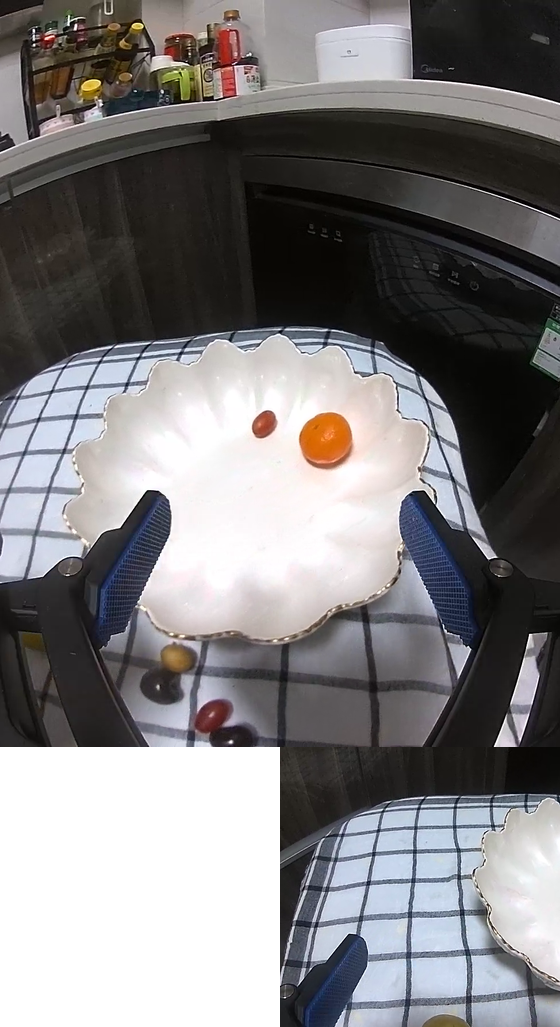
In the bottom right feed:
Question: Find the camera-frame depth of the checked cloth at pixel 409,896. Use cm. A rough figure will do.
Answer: 33cm.

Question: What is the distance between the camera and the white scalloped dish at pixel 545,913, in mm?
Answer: 280mm.

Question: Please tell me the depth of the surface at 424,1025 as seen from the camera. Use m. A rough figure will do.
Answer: 0.20m.

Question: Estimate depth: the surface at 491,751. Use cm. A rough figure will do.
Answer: 65cm.

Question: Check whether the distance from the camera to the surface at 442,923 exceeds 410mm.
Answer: No.

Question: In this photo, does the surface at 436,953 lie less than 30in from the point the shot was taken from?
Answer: Yes.

